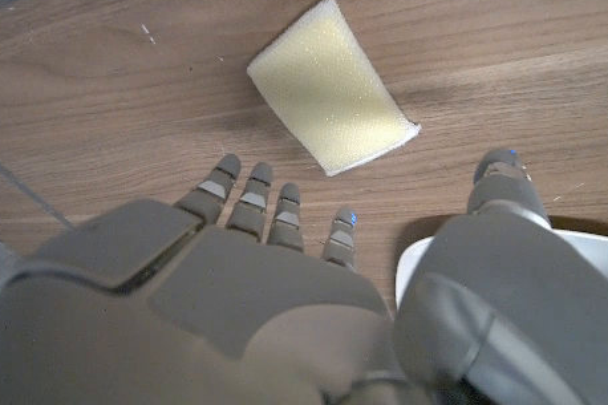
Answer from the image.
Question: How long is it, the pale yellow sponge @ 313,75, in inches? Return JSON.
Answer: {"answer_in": 4.1}

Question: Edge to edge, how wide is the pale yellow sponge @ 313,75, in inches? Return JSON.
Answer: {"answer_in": 2.8}

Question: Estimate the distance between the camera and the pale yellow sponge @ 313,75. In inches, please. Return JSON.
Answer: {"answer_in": 7.7}

